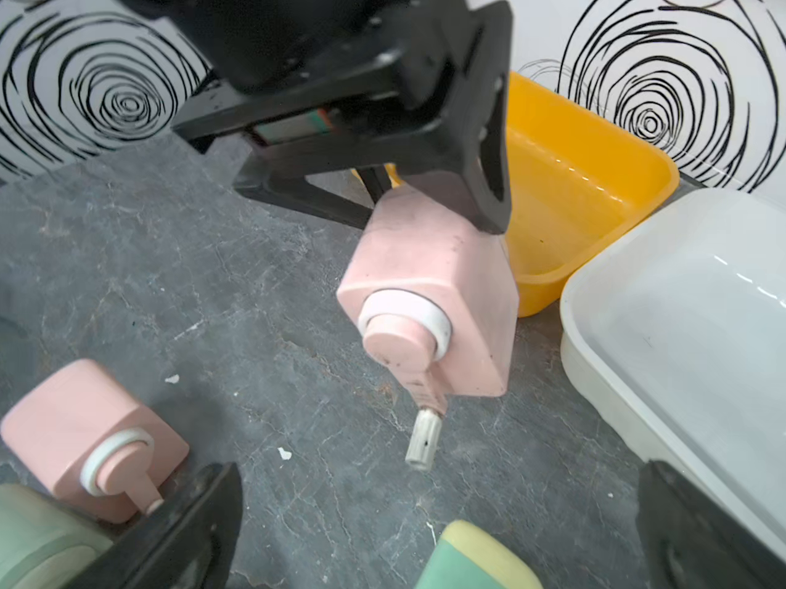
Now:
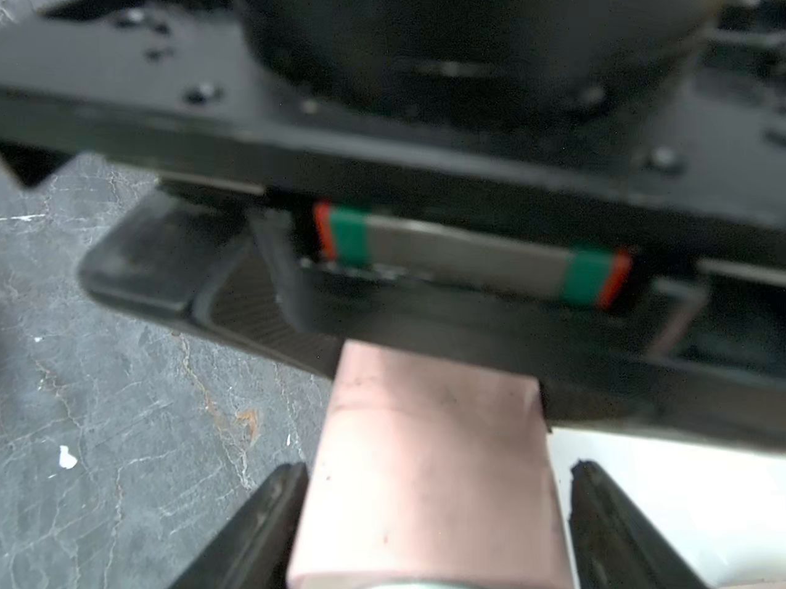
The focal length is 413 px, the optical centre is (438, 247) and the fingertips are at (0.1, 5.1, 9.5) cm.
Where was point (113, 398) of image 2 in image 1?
[294, 409]
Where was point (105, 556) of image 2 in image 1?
[332, 499]
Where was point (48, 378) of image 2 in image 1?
[252, 413]
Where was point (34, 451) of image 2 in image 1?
[265, 456]
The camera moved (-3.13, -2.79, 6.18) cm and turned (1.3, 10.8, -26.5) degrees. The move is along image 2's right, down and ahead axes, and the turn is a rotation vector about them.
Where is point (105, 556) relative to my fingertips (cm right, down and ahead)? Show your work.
In image 1: (332, 499)
Lens distortion: small
Corrected for the turn = (332, 499) rotated by (-1.3, -10.8, 26.5) degrees = (125, 436)
Shift in y = 436 − 556 = -120 px
Pixels from centre = 436 − 247 = 189 px
Depth = (focal length × move down − pixels from centre × move ahead) / shift = (413 × (-2.79) − 189 × 6.18) / (-120) = (-1152.27 − 1168.02) / (-120) = -2320.29 / (-120) = 19.3 cm
Right of the camera ≈ -15.6 cm
Down from the camera ≈ 13.5 cm
From the fingertips = (right, down, depth) − fingertips = (-15.6, 13.5, 19.3) − (0.1, 5.1, 9.5) = (-15.7, 8.4, 9.8) cm
Is that point where the fingertips would close? no
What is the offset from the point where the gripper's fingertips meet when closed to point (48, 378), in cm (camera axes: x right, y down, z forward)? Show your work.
In image 1: (252, 413)
Lens distortion: small, but non-square pixels can throw off triangulation
Estimated depth ≈ 21.7 cm
Right of the camera ≈ -20.5 cm
Down from the camera ≈ 6.5 cm
From the fingertips = (right, down, depth) − fingertips = (-20.5, 6.5, 21.7) − (0.1, 5.1, 9.5) = (-20.6, 1.4, 12.2) cm
Is that point where the fingertips would close? no
